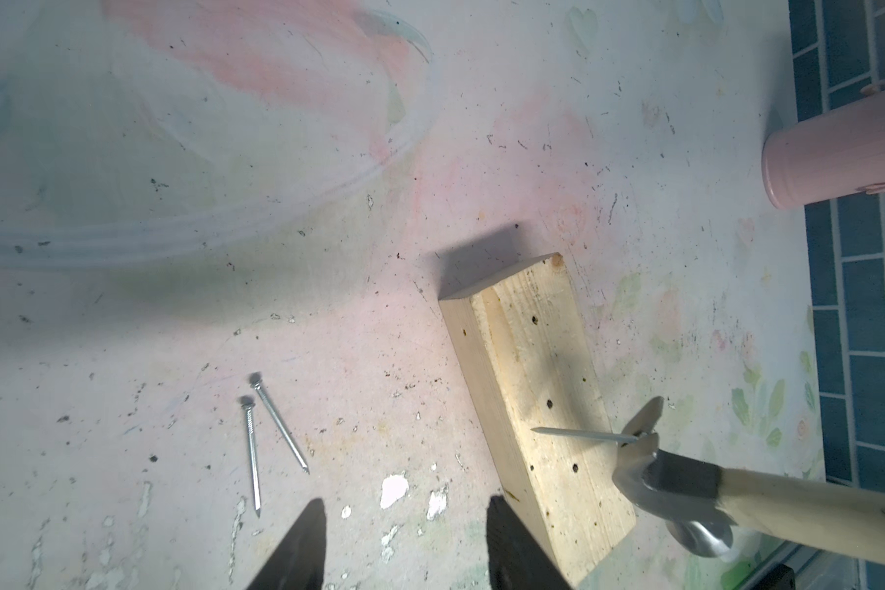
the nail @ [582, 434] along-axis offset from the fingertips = 9.8 cm
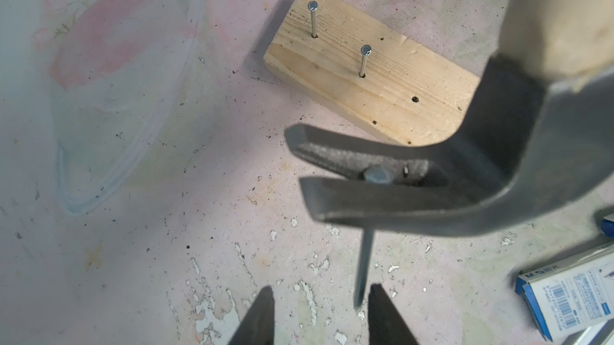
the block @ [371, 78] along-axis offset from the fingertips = 16.2 cm
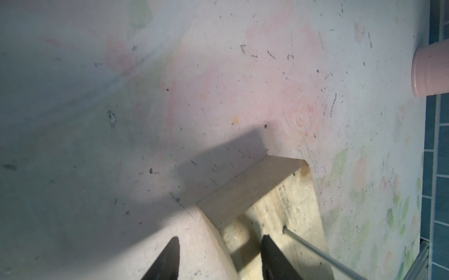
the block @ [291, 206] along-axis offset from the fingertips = 1.5 cm
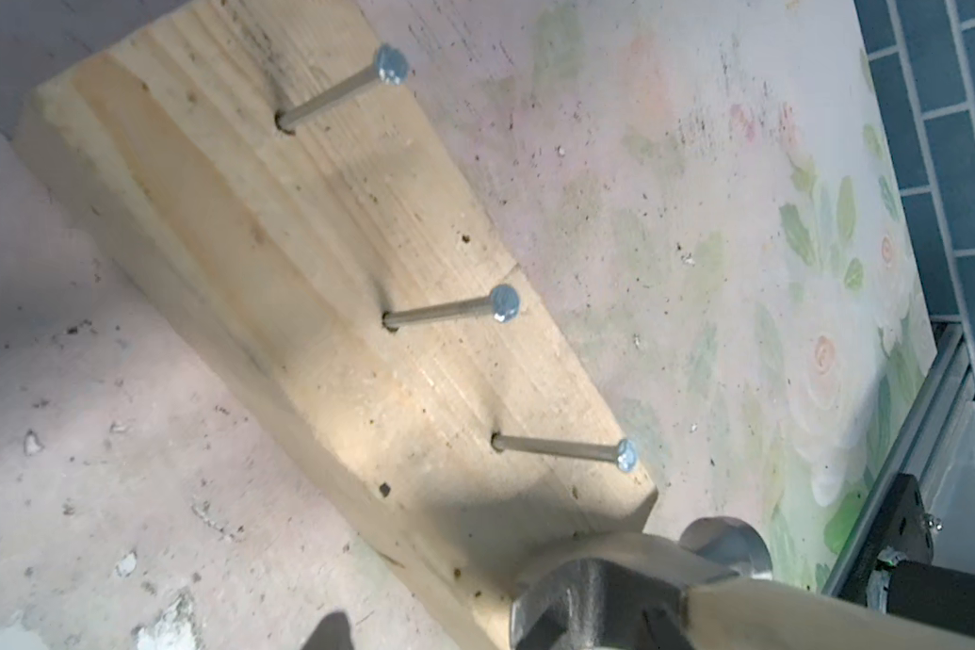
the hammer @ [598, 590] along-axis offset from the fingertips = 5.2 cm
